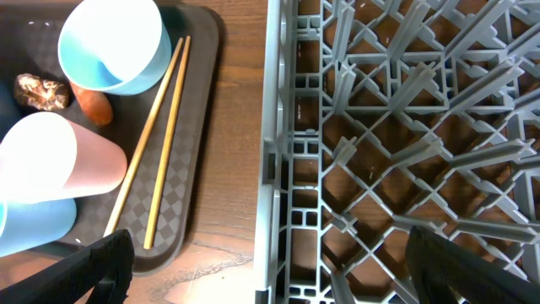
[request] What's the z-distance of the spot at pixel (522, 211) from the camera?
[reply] approximately 22.9 cm
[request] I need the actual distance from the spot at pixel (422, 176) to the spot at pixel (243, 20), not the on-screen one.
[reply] approximately 25.6 cm
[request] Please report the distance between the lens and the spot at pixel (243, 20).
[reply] approximately 32.0 cm
